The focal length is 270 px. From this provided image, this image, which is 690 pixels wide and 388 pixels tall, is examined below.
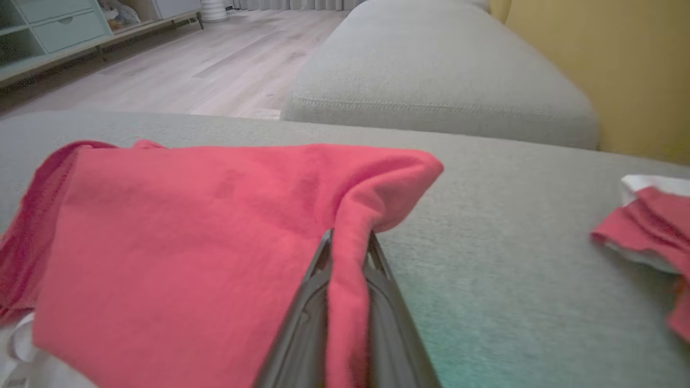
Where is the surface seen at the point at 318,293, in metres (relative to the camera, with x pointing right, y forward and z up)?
(-0.007, 0.074, -0.022)

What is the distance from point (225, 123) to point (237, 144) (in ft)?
0.247

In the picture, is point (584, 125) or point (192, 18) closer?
point (584, 125)

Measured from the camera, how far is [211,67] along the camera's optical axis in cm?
159.4

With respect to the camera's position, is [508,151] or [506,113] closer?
[508,151]

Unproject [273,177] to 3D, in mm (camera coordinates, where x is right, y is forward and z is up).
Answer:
(-33, 119, 17)

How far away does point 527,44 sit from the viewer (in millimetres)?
610

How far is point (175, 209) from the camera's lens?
110 mm

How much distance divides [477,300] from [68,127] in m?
0.475

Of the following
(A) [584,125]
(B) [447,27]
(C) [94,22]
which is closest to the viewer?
(A) [584,125]

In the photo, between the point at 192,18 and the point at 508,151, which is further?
the point at 192,18

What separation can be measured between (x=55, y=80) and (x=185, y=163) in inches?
95.03

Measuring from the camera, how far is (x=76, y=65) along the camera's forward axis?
69.64 inches

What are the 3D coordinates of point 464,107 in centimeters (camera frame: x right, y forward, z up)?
(18.7, 41.6, 17.1)

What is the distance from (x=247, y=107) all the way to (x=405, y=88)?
974 mm

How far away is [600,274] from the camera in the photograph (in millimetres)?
149

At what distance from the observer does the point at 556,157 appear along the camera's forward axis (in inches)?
10.07

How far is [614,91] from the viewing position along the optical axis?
0.428m

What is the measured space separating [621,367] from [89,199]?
257mm

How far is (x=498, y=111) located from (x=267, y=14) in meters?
3.346

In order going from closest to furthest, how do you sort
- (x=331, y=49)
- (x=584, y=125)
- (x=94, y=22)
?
1. (x=584, y=125)
2. (x=331, y=49)
3. (x=94, y=22)

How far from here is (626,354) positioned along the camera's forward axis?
11.8 cm

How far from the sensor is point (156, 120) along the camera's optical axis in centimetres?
32.4
